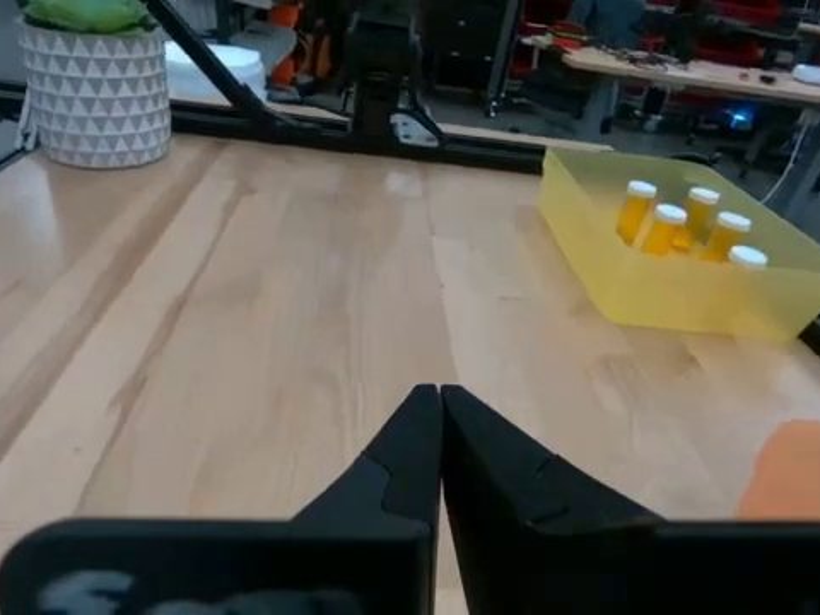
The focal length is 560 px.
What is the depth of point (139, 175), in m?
0.56
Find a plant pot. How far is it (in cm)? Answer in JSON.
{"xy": [98, 77], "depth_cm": 50.7}
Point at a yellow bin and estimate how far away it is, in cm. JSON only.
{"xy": [682, 292], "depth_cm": 41.6}
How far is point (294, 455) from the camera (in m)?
0.29
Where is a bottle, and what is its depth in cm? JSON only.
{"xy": [641, 190], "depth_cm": 52.4}
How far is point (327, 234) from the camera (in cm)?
50.3
